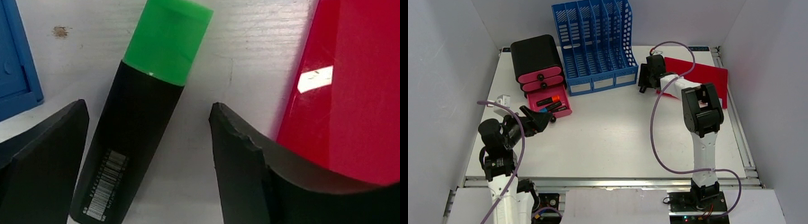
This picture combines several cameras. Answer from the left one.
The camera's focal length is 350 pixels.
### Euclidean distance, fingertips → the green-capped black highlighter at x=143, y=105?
11 millimeters

